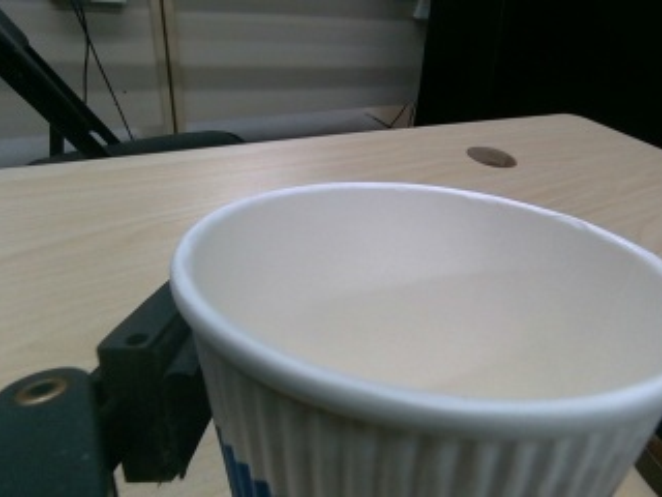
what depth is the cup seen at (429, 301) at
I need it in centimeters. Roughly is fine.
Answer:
9
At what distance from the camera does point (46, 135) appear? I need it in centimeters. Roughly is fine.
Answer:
134
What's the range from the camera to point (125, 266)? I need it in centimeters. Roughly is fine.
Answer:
24
